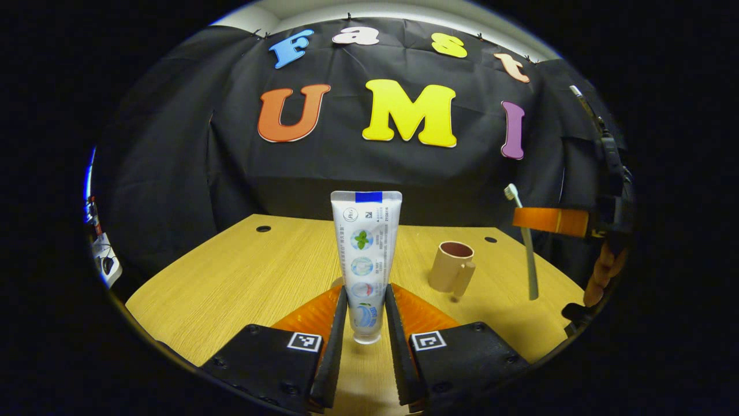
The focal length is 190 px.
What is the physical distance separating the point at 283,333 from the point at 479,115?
2.779ft

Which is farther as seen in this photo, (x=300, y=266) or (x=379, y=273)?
(x=300, y=266)

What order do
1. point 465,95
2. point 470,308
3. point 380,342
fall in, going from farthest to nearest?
point 465,95 → point 470,308 → point 380,342

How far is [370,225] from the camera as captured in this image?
103mm

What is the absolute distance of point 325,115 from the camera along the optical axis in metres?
0.574

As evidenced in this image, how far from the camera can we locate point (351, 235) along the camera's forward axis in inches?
4.14

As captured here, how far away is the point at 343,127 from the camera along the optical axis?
1.931 feet

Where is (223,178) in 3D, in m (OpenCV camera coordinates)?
(-0.600, -0.158, 0.592)

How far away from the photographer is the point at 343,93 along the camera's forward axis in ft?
1.813

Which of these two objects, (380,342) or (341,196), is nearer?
(341,196)

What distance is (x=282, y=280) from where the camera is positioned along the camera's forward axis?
33.3cm

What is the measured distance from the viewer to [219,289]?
0.828 ft

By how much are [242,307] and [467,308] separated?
41.7 centimetres

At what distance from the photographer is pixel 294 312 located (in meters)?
0.092

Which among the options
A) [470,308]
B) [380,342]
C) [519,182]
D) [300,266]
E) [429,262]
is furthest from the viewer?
[519,182]

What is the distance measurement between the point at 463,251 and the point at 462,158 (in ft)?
1.479

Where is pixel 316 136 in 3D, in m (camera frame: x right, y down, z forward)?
(-0.179, -0.305, 0.592)

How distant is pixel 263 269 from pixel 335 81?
753 mm

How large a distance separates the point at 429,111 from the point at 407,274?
61.5 cm

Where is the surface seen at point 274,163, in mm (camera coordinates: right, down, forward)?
(-342, -206, 606)

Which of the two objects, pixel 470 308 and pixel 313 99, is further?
pixel 313 99

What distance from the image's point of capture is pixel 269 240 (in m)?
0.497

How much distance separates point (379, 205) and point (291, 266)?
373mm
